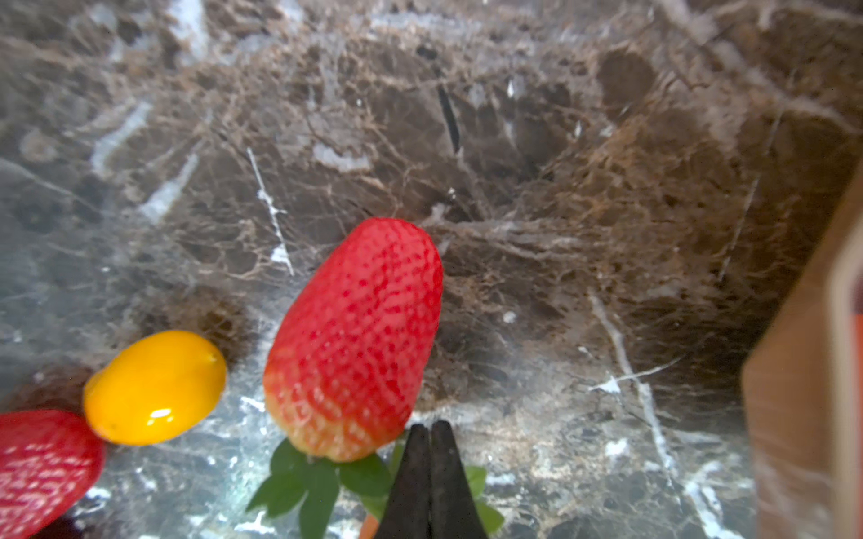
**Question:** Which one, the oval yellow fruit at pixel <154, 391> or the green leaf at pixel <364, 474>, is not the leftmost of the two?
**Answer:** The green leaf.

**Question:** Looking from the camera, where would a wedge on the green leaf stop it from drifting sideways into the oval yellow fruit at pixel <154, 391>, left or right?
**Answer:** Left.

